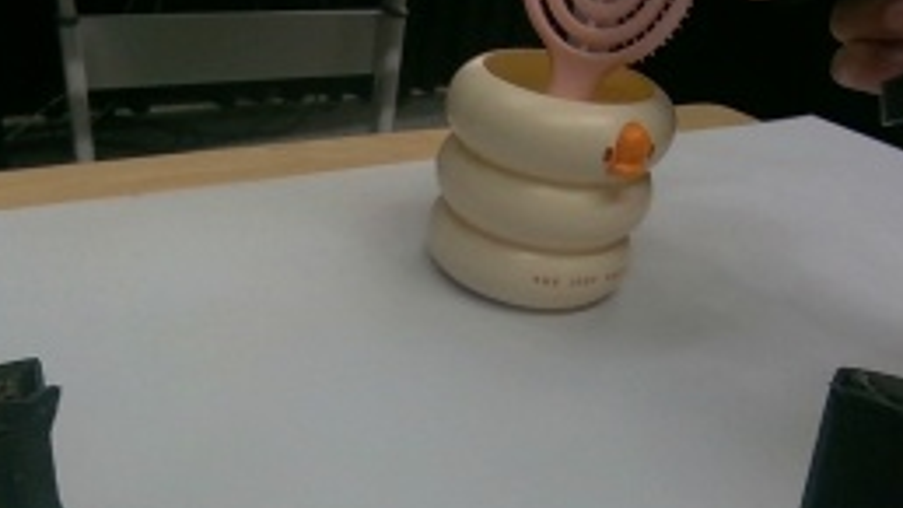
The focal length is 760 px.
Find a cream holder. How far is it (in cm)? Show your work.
Position in the image: (544, 162)
Endpoints: (437, 157), (649, 206)
Apparent size = sqrt((649 - 437)**2 + (206 - 157)**2) = 218 px
True size ~ 9.9 cm
Distance = focal length * true size / apparent size = 760 * 9.9 / 218 = 34.5 cm
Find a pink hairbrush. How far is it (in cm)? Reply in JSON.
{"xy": [607, 5], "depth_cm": 30.8}
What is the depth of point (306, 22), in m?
1.766
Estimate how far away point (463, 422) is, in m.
0.295
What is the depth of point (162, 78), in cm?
171.4
